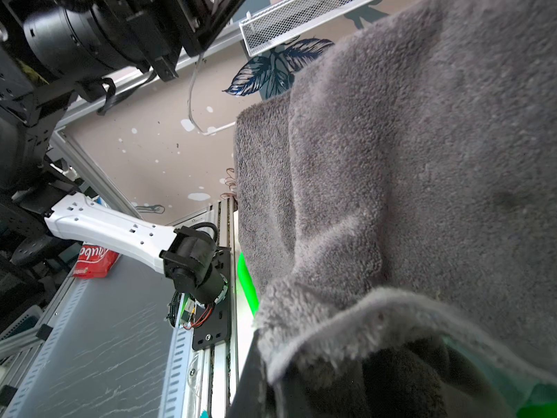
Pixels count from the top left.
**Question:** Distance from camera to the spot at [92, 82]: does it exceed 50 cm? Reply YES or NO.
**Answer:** NO.

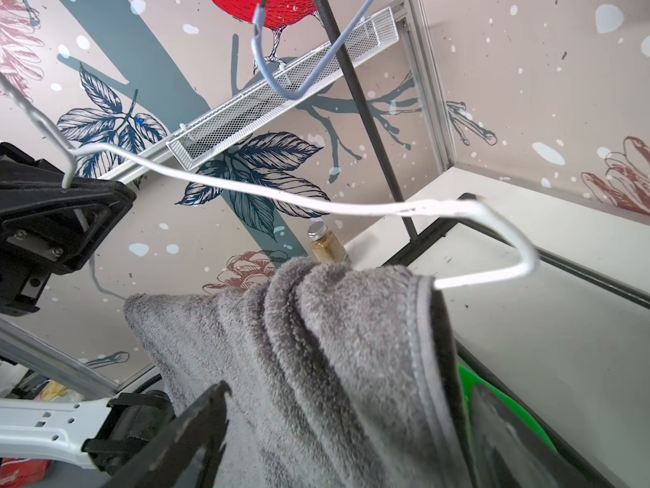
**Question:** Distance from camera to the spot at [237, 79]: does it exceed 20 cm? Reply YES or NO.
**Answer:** YES.

